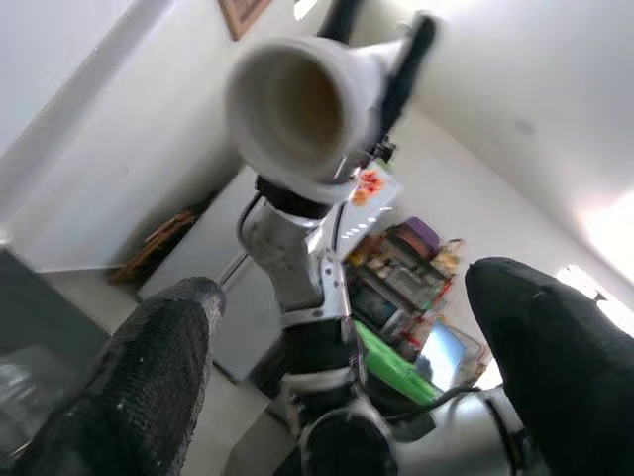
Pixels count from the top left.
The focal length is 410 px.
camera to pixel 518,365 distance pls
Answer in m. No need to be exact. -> 0.08 m
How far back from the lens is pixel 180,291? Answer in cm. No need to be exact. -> 8 cm
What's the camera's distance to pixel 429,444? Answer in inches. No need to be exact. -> 12 in
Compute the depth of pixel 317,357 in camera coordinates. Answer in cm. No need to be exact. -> 33 cm
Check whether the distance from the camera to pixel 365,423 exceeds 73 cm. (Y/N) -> N
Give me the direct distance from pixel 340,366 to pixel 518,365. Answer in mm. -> 267 mm
